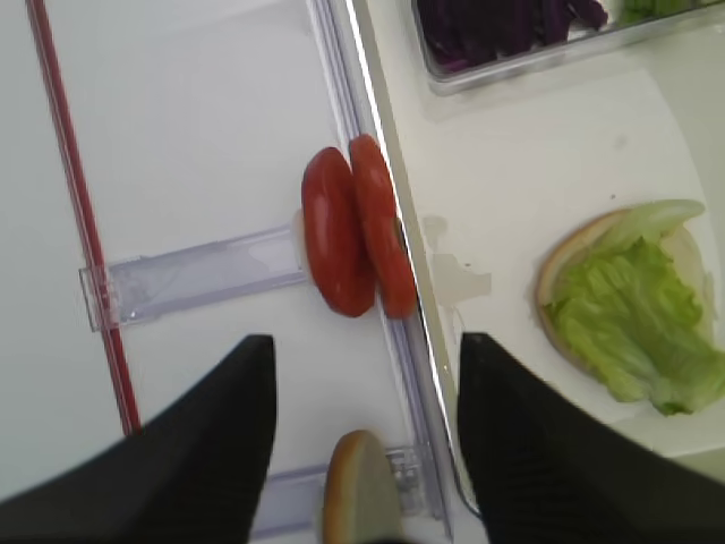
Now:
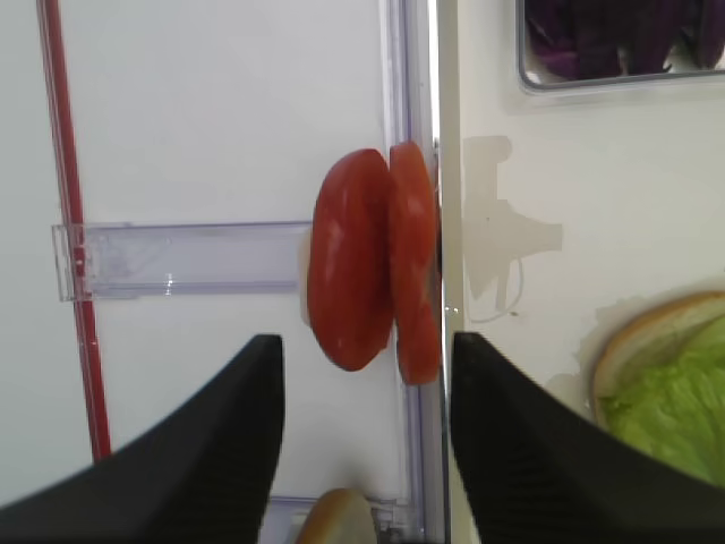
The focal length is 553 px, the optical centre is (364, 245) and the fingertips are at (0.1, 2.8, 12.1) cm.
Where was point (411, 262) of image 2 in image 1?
[380, 217]
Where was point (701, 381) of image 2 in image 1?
[607, 268]
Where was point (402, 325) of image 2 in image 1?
[382, 267]
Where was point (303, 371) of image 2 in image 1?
[307, 348]
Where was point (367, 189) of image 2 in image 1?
[337, 176]
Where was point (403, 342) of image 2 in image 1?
[385, 283]
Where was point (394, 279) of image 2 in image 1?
[369, 239]
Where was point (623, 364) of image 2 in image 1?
[554, 278]
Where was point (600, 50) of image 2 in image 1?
[482, 53]
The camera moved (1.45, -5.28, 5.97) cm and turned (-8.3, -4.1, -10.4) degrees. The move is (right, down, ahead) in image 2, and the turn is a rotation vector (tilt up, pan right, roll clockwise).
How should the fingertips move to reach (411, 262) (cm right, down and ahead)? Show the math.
In image 1: (380, 217)
Lens distortion: small
With the camera's turn undone = (380, 217) rotated by (8.3, 4.1, 10.4) degrees = (433, 143)
Parallax in y = 143 − 262 = -119 px
Pixels from centre = 143 − 245 = -102 px
Depth = (focal length × move down − pixels from centre × move ahead) / parallax = (553 × (-5.28) − (-102) × 5.97) / (-119) = (-2919.84 − (-608.94)) / (-119) = -2310.9 / (-119) = 19.4 cm
Right of the camera = (x − centre x) × depth / focal length = (411 − 364) × 19.4 / 553 = 1.6 cm
Down from the camera = (y − centre y) × depth / focal length = (262 − 245) × 19.4 / 553 = 0.6 cm
Offset = (right, down, depth) − fingertips = (1.6, 0.6, 19.4) − (0.1, 2.8, 12.1) = (1.5, -2.2, 7.3) cm
Would the fingertips close on that exact spot? no
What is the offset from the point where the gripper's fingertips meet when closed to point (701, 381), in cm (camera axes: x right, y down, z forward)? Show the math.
In image 1: (607, 268)
Lens distortion: small
With the camera's turn undone = (607, 268) rotated by (8.3, 4.1, 10.4) degrees = (654, 236)
Parallax in y = 236 − 381 = -145 px
Pixels from centre = 236 − 245 = -9 px
Depth = (focal length × move down − pixels from centre × move ahead) / parallax = (553 × (-5.28) − (-9) × 5.97) / (-145) = (-2919.84 − (-53.73)) / (-145) = -2866.11 / (-145) = 19.8 cm
Right of the camera ≈ 11.9 cm
Down from the camera ≈ 4.8 cm
Offset = (right, down, depth) − fingertips = (11.9, 4.8, 19.8) − (0.1, 2.8, 12.1) = (11.8, 2.0, 7.7) cm
Would the fingertips close on that exact spot? no
